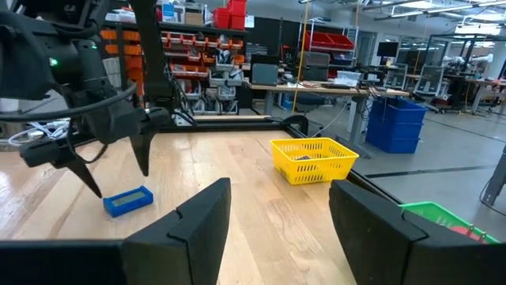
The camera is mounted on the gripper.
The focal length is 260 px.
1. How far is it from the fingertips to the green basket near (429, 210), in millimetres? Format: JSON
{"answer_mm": 334}
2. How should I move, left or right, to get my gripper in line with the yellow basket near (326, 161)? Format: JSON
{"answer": "right"}
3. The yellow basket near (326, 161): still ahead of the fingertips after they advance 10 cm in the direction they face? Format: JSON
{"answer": true}
